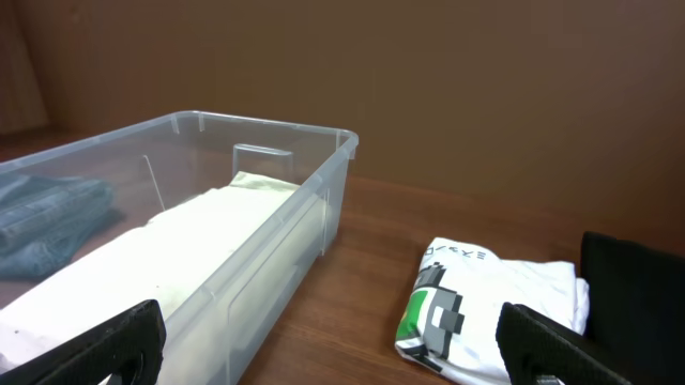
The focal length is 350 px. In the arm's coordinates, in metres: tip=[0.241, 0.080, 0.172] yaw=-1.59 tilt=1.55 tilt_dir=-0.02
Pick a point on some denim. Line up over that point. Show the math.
Denim: at (54, 209)
Going straight down, the gripper lands: below the image
Gap right in the image ≈ -0.282 m
Gap up in the image ≈ 0.232 m
Image right, in the arm's axes = (cos(yaw), sin(yaw)) = (cos(-1.59), sin(-1.59)) = (-0.019, -1.000)
Image up, in the arm's axes = (-sin(yaw), cos(yaw)) = (1.000, -0.019)
Move = gap right × image right + gap up × image up = -0.282 × (-0.019, -1.000) + 0.232 × (1.000, -0.019) = (0.237, 0.278) m
Target = tip + move = (0.241, 0.080) + (0.237, 0.278) = (0.478, 0.358) m
Distance to move = √(0.237² + 0.278²) = 0.365 m
Already lined up (within 0.02 m)? 0.365 ≥ 0.02, so no
